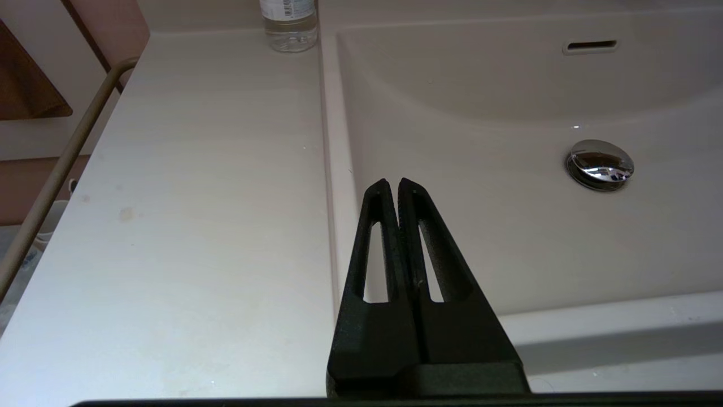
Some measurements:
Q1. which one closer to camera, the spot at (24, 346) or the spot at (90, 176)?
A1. the spot at (24, 346)

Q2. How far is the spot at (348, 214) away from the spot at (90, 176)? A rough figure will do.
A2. 287 mm

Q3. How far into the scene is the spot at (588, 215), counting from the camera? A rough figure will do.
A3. 357 mm

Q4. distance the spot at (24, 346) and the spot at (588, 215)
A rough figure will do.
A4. 481 mm

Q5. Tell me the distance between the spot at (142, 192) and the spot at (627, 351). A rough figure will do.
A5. 406 mm

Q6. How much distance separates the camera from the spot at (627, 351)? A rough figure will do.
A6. 223 mm

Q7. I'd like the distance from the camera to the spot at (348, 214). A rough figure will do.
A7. 252 mm

